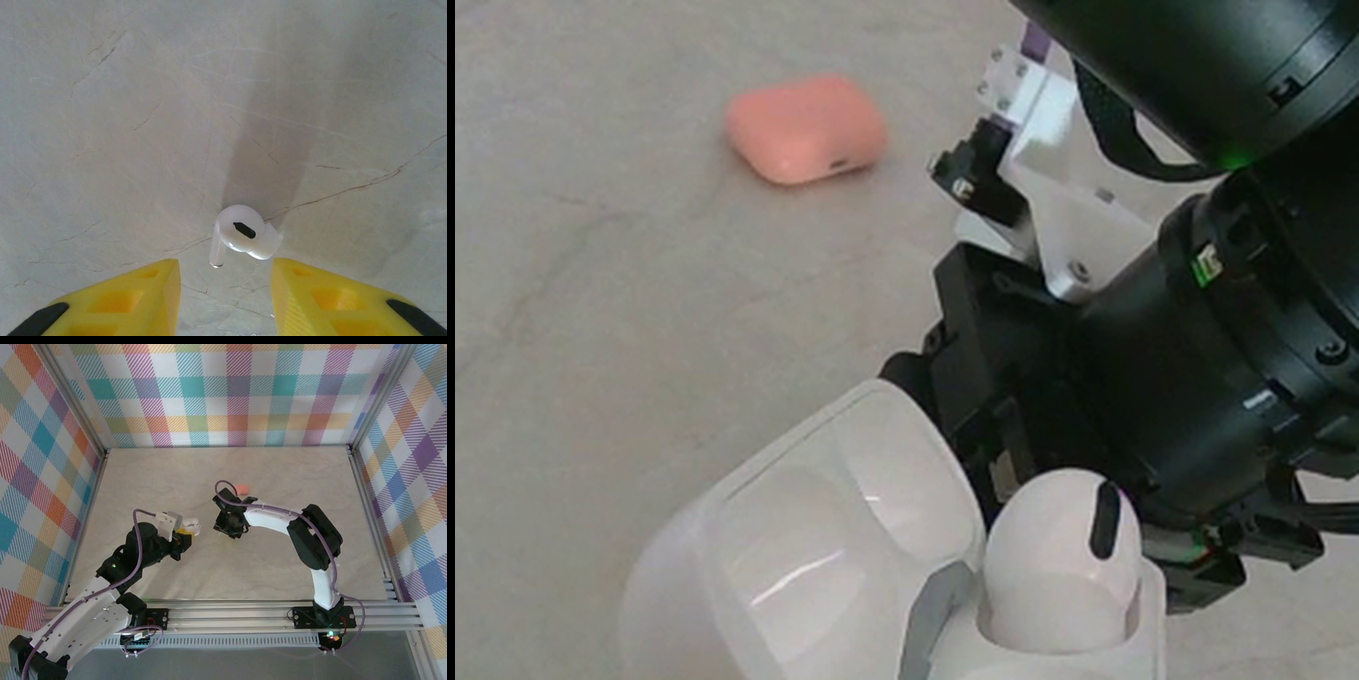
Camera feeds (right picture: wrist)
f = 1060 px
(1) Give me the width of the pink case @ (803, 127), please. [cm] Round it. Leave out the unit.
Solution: 6
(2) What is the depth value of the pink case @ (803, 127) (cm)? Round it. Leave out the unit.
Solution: 41
